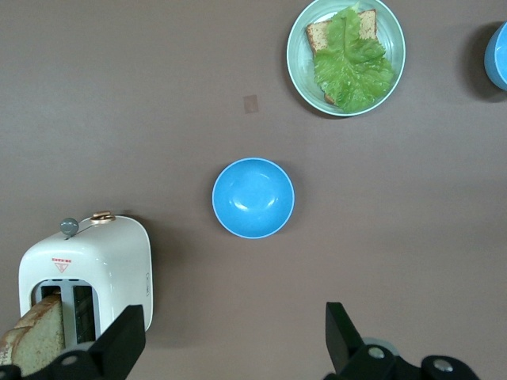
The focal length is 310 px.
When laying out callouts, which side of the toaster seen at (96,263), left or right, is farther from the gripper?
Answer: Left.
If the screen darkens row by row starting at the bottom, which of the bread slice seen at (34,343) or the toaster seen at (96,263) goes dark first?
Answer: The bread slice.
Which side of the bread slice seen at (34,343) is its far side from the gripper, left or right, as the camera sees it?
Answer: Left.
